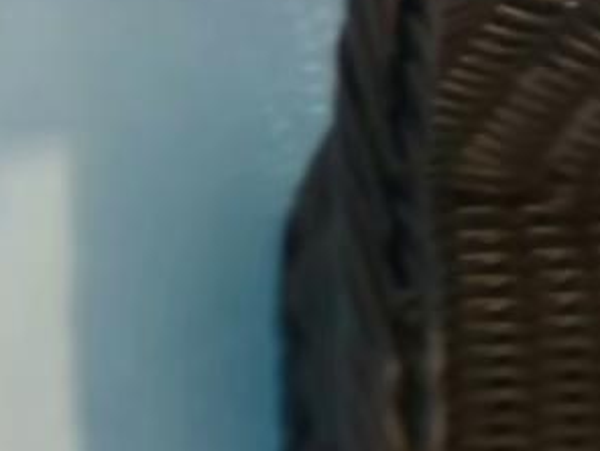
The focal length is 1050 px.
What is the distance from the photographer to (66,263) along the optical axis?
0.191m

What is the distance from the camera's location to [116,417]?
0.191 m

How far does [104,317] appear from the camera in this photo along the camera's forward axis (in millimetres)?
193

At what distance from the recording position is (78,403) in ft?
0.616

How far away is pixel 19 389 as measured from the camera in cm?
18.3

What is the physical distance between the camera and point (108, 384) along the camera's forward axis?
0.191m

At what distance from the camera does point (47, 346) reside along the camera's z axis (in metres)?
0.187

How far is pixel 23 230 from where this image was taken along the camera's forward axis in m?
0.188

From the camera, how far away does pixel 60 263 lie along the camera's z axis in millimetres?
190
